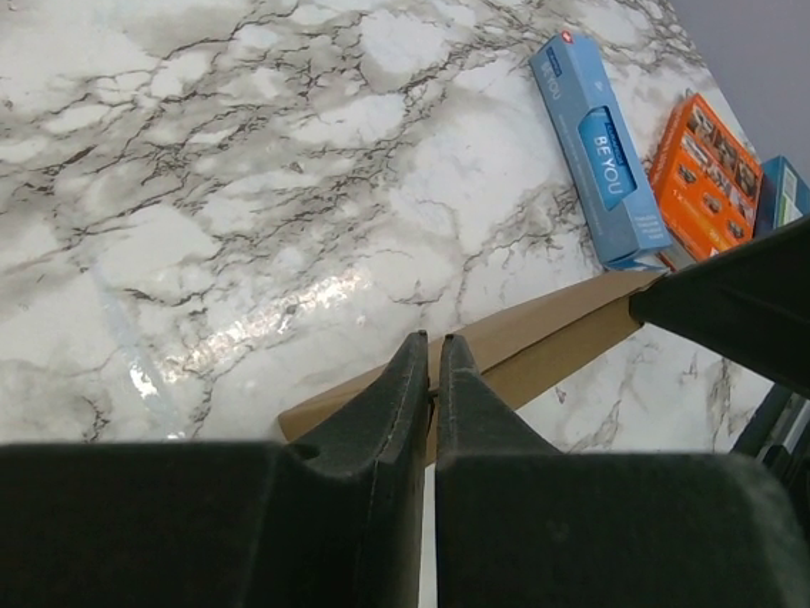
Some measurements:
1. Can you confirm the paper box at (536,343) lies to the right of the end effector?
Yes.
